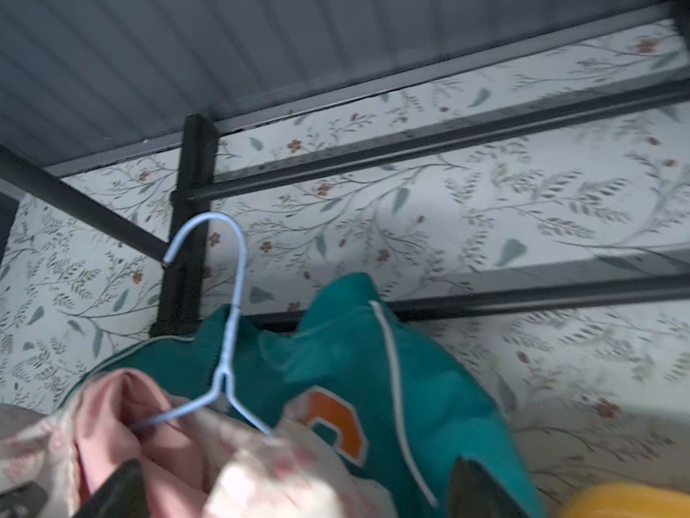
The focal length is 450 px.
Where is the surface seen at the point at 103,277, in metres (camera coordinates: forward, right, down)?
(0.581, -0.328, 0.021)

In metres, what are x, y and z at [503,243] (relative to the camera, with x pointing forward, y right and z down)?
(0.436, 0.145, -0.015)

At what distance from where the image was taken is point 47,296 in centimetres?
60.2

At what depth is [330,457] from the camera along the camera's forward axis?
0.212 metres

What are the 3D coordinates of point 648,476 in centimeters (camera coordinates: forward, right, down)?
(35.2, 21.4, 14.3)

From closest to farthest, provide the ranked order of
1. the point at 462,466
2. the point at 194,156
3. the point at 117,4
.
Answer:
the point at 462,466 < the point at 117,4 < the point at 194,156

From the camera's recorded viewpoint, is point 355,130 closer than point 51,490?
No

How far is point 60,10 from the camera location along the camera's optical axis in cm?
46.0

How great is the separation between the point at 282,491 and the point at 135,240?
1.096 feet

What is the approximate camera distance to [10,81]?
0.552 metres

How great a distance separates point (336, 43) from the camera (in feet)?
1.706

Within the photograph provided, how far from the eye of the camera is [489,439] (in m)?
0.262

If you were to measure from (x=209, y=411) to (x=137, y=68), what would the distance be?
1.488 ft

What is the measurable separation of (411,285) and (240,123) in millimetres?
324

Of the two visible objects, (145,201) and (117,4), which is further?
(145,201)

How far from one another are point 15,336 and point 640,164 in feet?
2.509

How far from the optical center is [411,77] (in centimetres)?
53.3

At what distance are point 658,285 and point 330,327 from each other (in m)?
0.245

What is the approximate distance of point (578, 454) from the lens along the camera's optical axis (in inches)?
14.45

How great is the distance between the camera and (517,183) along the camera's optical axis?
450 millimetres

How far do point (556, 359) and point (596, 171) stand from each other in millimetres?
167

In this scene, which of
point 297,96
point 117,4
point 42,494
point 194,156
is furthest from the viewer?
point 297,96
